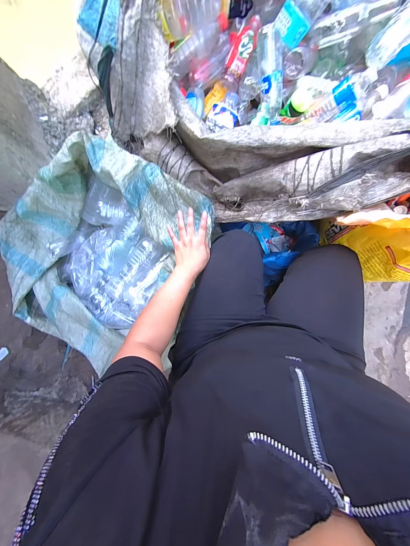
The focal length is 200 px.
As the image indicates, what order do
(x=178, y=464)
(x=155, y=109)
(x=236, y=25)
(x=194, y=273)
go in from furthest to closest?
(x=236, y=25) → (x=155, y=109) → (x=194, y=273) → (x=178, y=464)

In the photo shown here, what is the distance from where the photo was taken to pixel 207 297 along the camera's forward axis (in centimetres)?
46.4

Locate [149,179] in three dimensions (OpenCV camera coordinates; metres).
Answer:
(-0.153, -0.257, 0.562)

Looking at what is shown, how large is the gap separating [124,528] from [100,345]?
2.359ft

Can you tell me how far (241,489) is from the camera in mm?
125

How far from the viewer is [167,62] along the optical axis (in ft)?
1.579

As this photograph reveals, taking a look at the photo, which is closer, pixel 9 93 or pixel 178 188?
pixel 178 188

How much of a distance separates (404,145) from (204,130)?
397 millimetres

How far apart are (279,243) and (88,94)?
4.348ft

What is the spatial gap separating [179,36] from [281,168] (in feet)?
1.555

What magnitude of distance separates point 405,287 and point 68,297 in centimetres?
137.7

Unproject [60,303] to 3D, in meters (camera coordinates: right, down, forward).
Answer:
(-0.489, 0.102, 0.693)

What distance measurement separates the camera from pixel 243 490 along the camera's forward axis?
0.408ft

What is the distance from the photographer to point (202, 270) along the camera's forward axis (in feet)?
1.607

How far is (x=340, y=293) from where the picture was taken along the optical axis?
458 mm

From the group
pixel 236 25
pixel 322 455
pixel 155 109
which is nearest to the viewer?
pixel 322 455

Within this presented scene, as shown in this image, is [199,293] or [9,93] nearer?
[199,293]

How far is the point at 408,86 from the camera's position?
0.446 metres

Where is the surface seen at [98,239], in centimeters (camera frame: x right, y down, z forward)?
(-35.9, -11.4, 69.0)

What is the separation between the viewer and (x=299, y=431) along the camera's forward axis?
188 millimetres

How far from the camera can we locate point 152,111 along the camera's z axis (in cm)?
53.2

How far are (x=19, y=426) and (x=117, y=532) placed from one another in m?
1.131
